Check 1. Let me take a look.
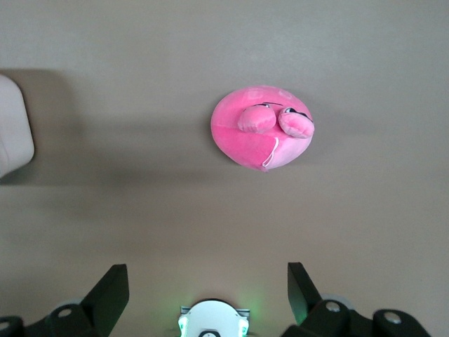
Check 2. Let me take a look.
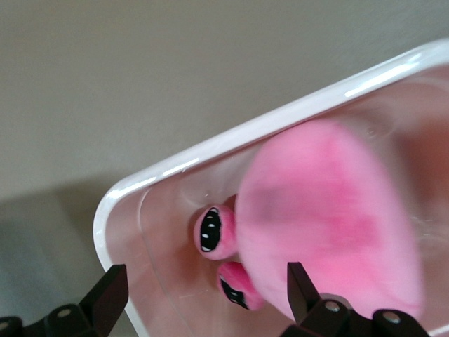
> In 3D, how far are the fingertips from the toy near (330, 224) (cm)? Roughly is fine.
10 cm
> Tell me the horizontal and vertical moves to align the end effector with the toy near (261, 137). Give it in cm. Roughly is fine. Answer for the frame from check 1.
7 cm right, then 8 cm up
